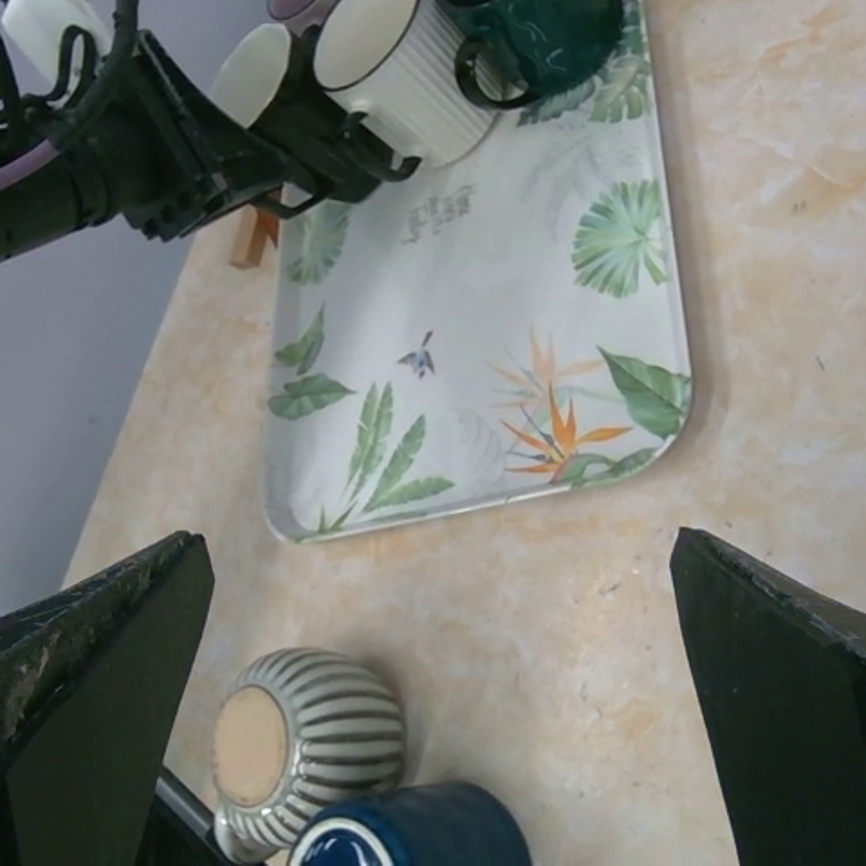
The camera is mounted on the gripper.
**Question:** is the dark green mug left of the jaws
(yes/no)
**Answer:** No.

**Question:** What's the left-right separation from the fingertips to the leaf-print tray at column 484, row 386?
**Answer:** Right by 1.9 cm.

**Question:** What's the along-axis gap between the gripper tips and the leaf-print tray?
**Answer:** About 24.2 cm.

**Question:** Moving forward 25 cm along where it's aimed, does the hand stay short of the dark green mug? (yes/no)
**Answer:** Yes.

